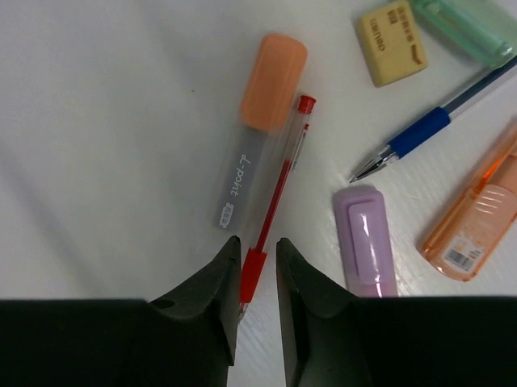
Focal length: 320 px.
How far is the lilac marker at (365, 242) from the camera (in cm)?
15.4
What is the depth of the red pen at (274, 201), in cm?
16.8
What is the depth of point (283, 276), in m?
0.128
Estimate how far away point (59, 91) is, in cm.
17.3
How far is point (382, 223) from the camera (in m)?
0.153
